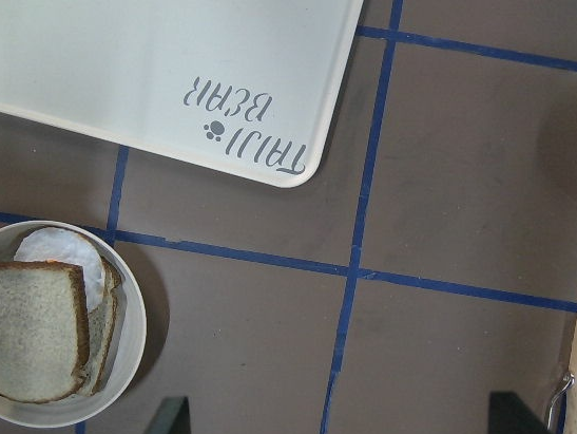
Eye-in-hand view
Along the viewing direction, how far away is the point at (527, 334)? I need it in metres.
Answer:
around 0.486 m
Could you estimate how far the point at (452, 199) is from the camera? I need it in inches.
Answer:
around 19.2 in
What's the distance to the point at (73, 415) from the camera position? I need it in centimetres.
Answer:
around 47.9 cm
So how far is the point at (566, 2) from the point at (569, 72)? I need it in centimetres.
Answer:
around 6.9 cm
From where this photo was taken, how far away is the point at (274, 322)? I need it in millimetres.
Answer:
around 491 mm
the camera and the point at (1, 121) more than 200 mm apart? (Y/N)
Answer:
Y
